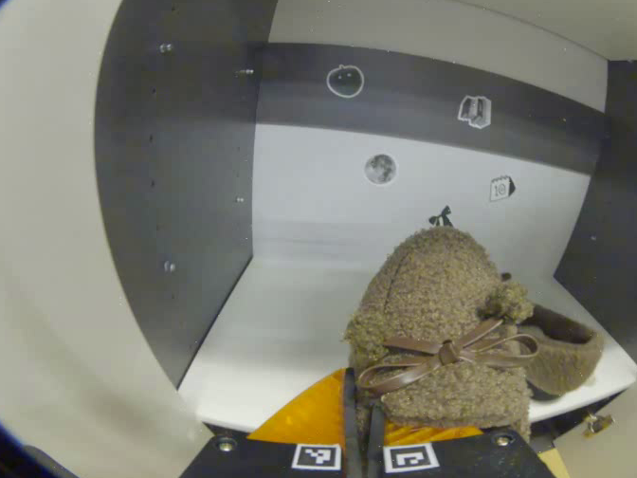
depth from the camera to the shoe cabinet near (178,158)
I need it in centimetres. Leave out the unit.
19.4
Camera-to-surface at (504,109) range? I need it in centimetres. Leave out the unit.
30.2
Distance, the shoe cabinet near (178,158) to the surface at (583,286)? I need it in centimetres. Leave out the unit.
55.1
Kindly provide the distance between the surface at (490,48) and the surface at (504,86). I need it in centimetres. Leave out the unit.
6.2
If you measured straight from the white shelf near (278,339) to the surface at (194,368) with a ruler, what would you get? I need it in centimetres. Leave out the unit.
9.5
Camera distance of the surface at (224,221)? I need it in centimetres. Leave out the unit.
31.3
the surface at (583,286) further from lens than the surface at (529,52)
yes
